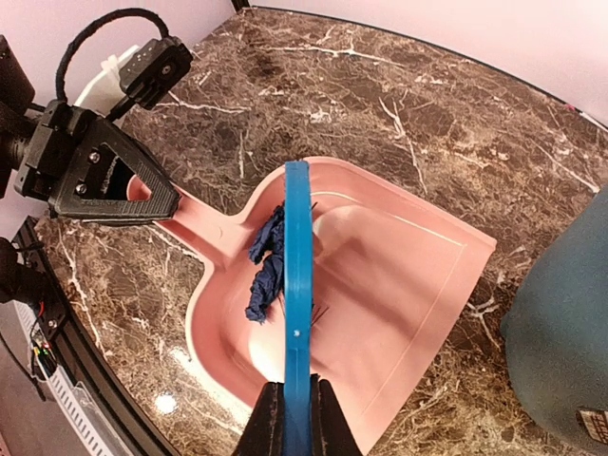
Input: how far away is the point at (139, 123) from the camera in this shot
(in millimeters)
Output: ~556 mm
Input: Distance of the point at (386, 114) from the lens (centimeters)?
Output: ~42.5 cm
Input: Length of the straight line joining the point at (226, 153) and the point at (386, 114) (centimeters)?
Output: ~23.6 cm
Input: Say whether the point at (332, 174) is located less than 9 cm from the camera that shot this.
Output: No
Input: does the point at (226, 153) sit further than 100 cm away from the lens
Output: No
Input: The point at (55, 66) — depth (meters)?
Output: ~0.454 m
